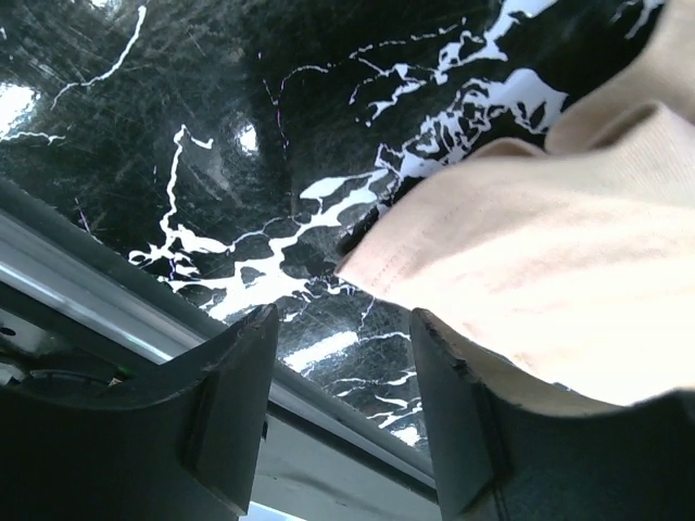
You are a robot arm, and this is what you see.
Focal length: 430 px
### Is the tan cloth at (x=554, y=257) positioned to the left or right of the gripper in this frame? Return JSON.
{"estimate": "right"}

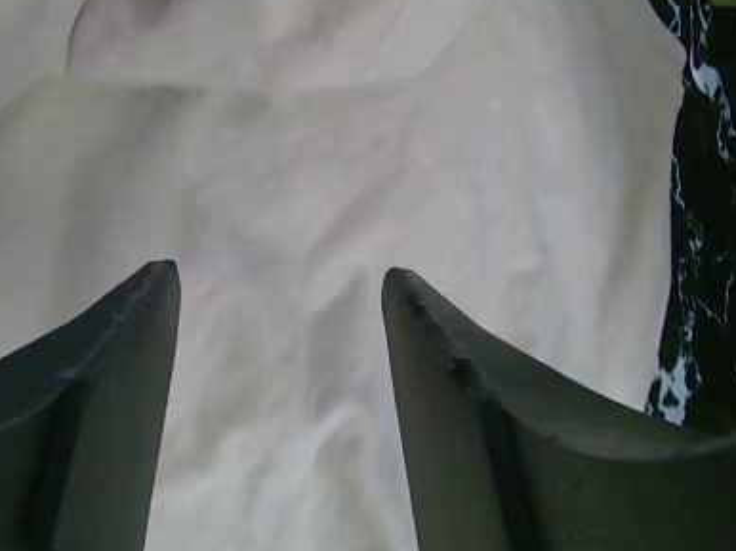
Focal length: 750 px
### Is the cloth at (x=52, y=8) positioned to the left or right of the gripper in this frame? Return JSON.
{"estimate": "left"}

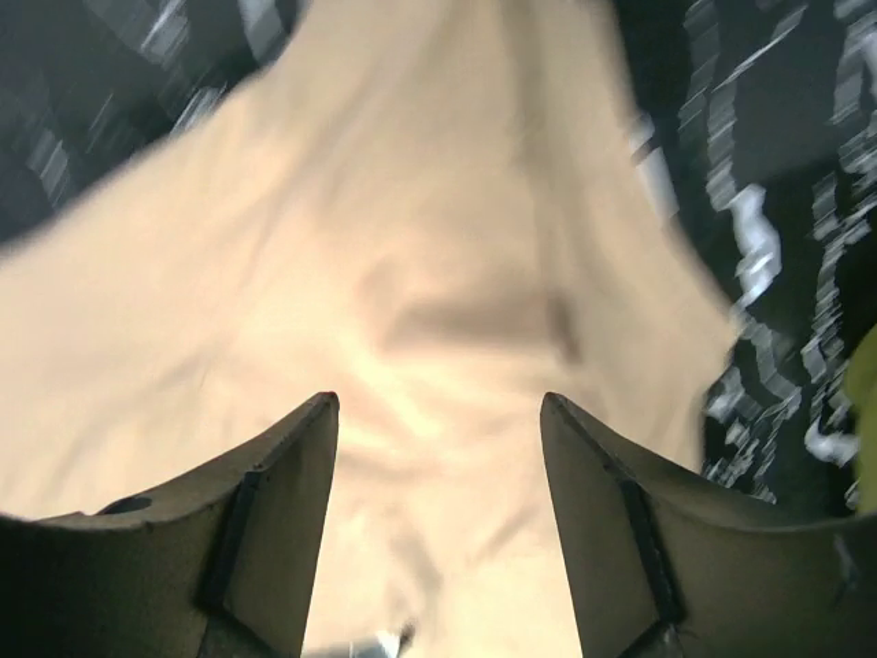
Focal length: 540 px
### Is the tan cloth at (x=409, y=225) positioned to the left or right of the gripper in this frame? Return JSON.
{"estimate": "left"}

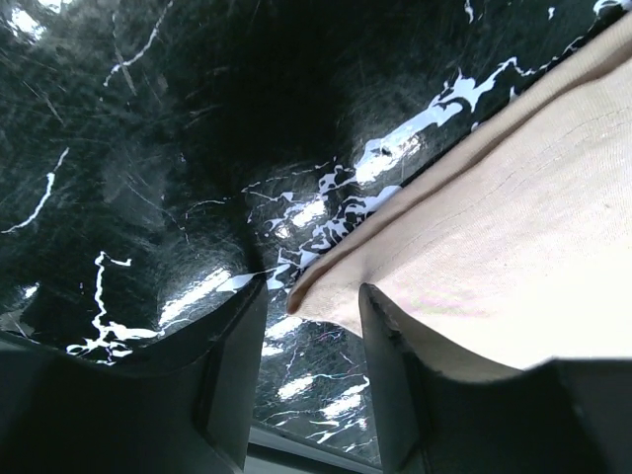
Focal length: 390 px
### Is the tan cloth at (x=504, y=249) positioned to the left or right of the gripper in this frame? Return JSON.
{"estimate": "right"}

